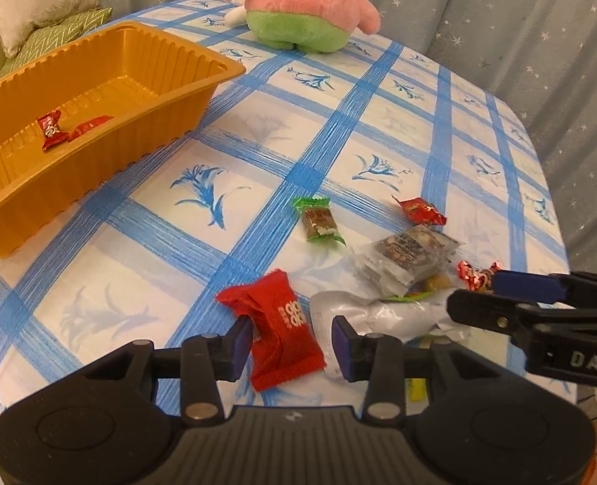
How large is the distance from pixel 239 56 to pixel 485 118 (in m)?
0.43

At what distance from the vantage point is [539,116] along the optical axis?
1.872 feet

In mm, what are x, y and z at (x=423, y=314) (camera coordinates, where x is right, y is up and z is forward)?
(79, -45, 182)

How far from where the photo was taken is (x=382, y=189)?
27.4cm

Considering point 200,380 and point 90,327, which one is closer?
point 200,380

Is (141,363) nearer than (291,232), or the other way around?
(141,363)

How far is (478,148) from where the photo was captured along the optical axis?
1.211ft

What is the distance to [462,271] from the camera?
228 millimetres

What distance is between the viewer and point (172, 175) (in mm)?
231

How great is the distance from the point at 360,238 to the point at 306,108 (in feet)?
0.56

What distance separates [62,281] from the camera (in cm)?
16.3

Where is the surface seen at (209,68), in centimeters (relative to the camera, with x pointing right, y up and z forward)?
(-7.9, 15.5, 23.7)

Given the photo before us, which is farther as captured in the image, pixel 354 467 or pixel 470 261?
pixel 470 261

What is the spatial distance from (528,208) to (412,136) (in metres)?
0.18

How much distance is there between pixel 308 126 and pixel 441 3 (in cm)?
51.9

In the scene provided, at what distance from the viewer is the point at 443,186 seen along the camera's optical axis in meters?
0.30

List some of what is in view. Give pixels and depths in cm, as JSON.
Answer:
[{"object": "counter", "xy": [343, 128], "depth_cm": 31.3}, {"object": "red snack packet", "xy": [283, 333], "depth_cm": 15.8}]

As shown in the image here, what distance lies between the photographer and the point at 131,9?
2.501ft
